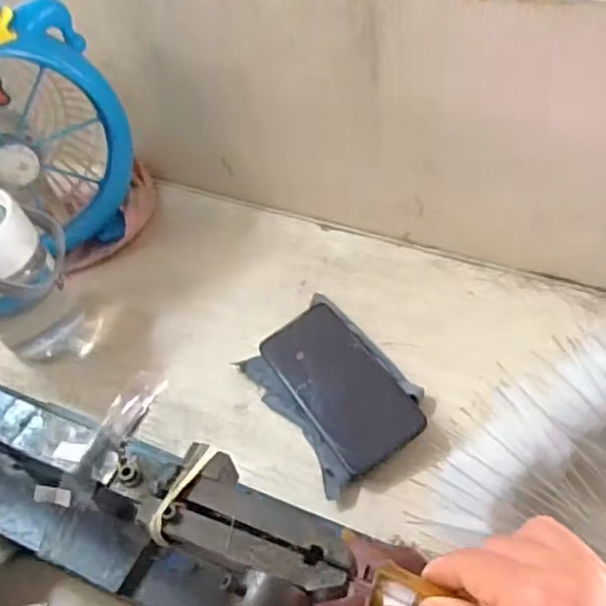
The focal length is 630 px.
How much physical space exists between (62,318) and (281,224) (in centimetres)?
24.6

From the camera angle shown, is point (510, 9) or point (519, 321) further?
point (519, 321)

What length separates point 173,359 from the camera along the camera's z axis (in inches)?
24.01

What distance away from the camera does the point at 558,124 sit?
51.0 centimetres

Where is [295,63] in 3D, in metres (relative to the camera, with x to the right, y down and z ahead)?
(-0.007, -0.218, 0.574)

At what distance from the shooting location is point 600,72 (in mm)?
462

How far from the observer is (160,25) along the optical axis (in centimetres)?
61.2

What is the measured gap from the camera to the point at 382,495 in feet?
1.638

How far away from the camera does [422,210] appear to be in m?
0.625

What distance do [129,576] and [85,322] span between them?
0.281m

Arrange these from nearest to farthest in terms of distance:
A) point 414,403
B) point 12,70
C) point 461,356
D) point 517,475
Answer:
point 517,475 → point 414,403 → point 461,356 → point 12,70

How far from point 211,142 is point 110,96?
114 millimetres

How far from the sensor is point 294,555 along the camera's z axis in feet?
1.039

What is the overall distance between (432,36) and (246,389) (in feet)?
1.111

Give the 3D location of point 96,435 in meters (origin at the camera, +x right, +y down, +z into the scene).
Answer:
(-0.119, 0.077, 0.370)

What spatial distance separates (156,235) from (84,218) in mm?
78

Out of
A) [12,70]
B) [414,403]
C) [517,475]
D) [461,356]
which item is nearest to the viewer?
[517,475]

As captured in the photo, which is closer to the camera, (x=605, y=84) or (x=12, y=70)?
(x=605, y=84)

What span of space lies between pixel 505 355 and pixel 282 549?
330 millimetres

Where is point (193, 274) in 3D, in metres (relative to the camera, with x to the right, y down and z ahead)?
(-0.115, -0.030, 0.669)

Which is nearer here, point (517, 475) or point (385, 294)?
point (517, 475)

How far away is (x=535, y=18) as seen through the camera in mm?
449

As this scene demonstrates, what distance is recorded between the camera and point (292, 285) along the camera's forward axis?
644 mm
